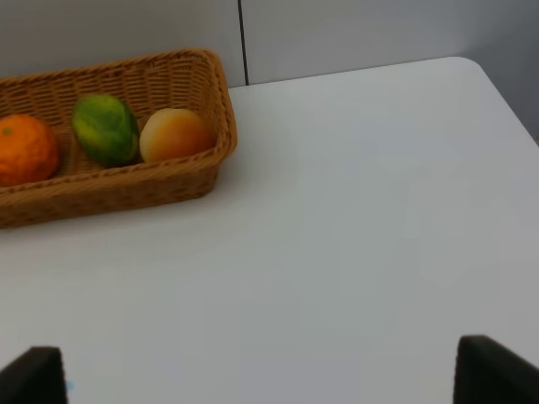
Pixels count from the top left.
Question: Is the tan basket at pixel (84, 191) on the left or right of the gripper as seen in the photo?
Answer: left

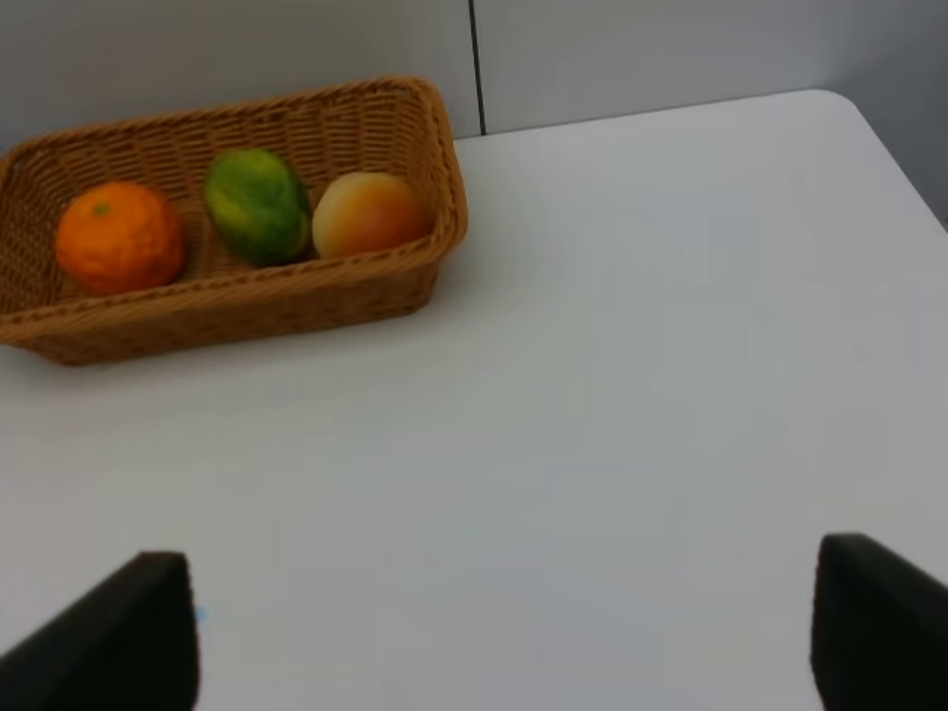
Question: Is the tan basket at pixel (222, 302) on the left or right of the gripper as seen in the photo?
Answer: left

